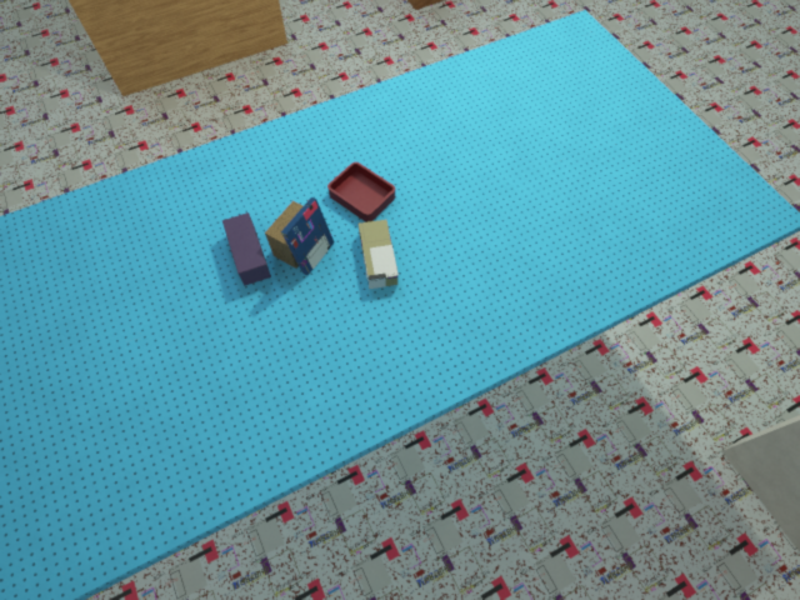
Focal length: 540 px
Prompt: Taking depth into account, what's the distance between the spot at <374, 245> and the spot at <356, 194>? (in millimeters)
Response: 148 mm

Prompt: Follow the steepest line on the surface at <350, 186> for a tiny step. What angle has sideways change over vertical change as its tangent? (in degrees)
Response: 89 deg

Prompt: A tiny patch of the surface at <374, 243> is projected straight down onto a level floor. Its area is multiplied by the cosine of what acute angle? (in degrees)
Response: 0 deg

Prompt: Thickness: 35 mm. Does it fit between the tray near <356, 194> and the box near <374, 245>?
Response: nope

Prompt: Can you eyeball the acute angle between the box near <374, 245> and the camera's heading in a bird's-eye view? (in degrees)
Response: 11 deg

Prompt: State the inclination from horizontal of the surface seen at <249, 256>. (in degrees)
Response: 0 deg

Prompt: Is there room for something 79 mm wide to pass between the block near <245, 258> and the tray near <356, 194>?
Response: yep

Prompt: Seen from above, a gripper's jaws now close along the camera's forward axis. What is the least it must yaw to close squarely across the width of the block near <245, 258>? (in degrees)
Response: 68 deg

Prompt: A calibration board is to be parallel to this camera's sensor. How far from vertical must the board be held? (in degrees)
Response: 62 deg

